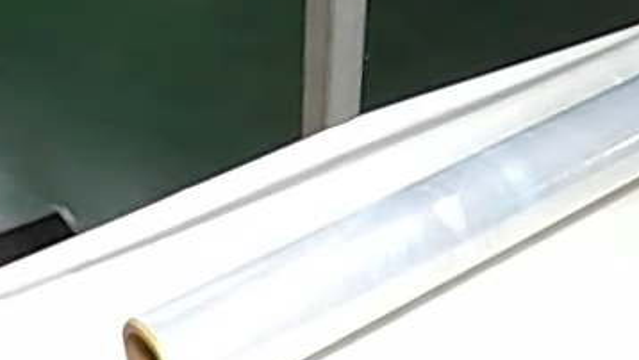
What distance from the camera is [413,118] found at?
778 mm

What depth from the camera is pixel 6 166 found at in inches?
82.25

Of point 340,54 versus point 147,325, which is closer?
point 147,325

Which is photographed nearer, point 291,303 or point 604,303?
point 291,303

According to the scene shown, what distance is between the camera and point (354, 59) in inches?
28.41

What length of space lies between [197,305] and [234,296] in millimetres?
21

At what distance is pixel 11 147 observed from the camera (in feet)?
7.046

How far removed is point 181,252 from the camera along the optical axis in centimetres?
71.9

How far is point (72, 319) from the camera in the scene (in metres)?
0.691

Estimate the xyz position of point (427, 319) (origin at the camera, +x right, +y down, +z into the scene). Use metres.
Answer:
(0.067, 0.089, 0.681)

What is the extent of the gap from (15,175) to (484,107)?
1.475 metres

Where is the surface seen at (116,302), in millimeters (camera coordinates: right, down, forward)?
(-138, 84, 710)

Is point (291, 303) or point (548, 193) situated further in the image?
point (548, 193)

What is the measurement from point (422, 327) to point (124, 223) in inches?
7.98

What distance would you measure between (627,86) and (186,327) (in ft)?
1.201

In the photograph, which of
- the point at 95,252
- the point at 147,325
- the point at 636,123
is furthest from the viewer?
the point at 636,123

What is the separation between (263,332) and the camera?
0.589m

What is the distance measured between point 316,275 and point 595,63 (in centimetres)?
37.6

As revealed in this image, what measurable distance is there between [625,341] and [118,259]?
34.3 cm

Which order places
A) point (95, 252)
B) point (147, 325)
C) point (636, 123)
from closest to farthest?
point (147, 325)
point (95, 252)
point (636, 123)

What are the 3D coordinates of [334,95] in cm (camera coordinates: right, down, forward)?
(1.0, -5.8, 72.4)

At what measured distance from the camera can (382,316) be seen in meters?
0.640

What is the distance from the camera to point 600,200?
0.743m
